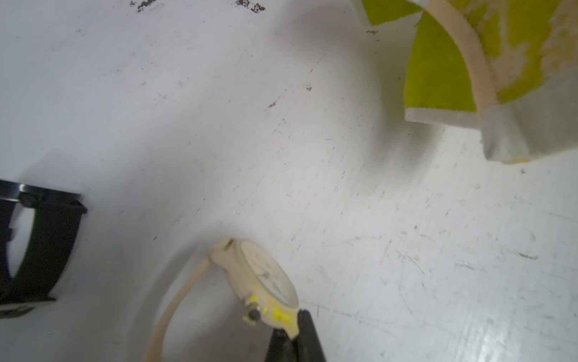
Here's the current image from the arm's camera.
Which sits further from the lens, point (505, 18) or point (71, 322)?

point (71, 322)

Could you estimate how far point (500, 256) is from the camera? Give it in metres.

around 0.117 meters

Give me the direct distance from point (505, 18) to point (500, 256). Give it in metres.

around 0.099 meters

Distance of point (364, 212) from the lens? Give it in metres.

around 0.130 meters

Which is nearest the camera out of point (54, 153) and point (165, 234)?

point (165, 234)

Is point (105, 97) less than 0.28 meters out from the lens? Yes or no?

yes

